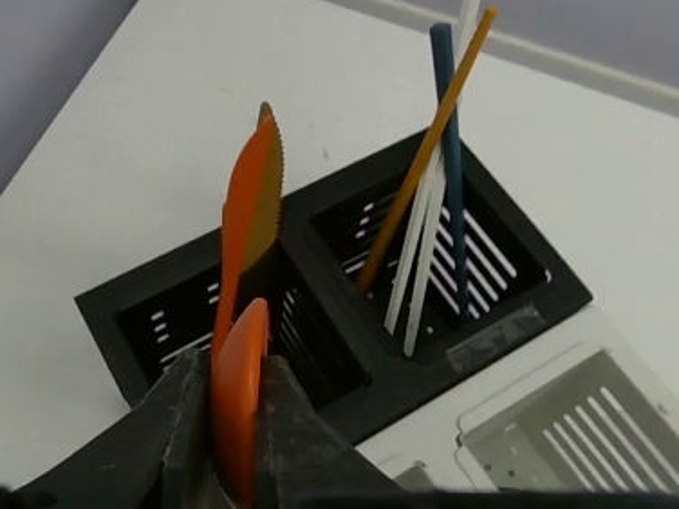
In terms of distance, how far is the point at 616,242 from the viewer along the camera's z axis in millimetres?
478

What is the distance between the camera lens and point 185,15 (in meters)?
0.53

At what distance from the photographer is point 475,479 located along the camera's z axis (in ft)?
0.84

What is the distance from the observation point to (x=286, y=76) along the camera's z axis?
20.30 inches

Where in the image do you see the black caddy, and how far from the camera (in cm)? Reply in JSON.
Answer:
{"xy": [118, 323], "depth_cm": 27.2}

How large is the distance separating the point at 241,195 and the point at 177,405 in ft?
0.56

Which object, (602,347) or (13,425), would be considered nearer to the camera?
(602,347)

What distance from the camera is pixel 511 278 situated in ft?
1.07

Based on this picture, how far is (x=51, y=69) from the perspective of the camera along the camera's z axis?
49.5 cm

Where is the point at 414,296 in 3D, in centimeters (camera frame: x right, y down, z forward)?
(3.5, 2.1, 34.3)

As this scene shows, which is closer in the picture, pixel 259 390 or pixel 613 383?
pixel 259 390

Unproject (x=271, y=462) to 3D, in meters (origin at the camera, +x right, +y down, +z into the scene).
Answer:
(-0.008, 0.026, 0.085)

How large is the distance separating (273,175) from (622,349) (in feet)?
0.51

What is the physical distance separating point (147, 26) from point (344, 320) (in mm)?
344

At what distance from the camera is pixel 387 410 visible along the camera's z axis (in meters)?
0.27

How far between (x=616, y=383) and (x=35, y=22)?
0.41m

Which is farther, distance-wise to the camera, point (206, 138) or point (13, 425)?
point (206, 138)

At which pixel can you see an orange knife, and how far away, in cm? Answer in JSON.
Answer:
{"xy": [251, 212], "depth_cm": 27.8}

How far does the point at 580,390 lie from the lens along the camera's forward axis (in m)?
0.32
